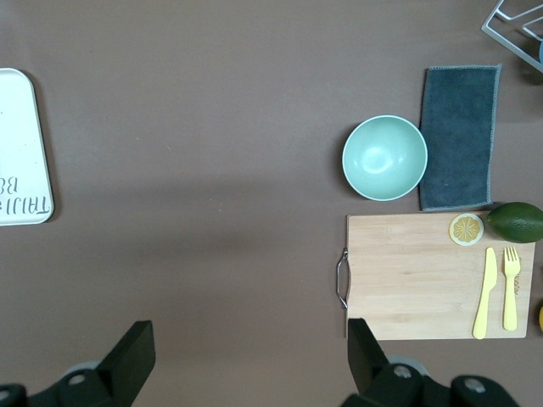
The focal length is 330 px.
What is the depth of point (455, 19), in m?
0.523
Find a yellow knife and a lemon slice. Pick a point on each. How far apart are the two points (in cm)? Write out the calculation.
Yellow knife: pixel (490, 267), depth ≈ 57.8 cm
Lemon slice: pixel (467, 228), depth ≈ 56.6 cm
Gap across the image ≈ 8.6 cm
Depth gap = 57.8 − 56.6 = 1.2 cm
Straight-line distance = √(gap across the image² + depth gap²) = √(8.6² + 1.2²) = 8.7 cm
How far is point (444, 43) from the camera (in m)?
0.529
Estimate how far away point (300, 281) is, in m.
0.600
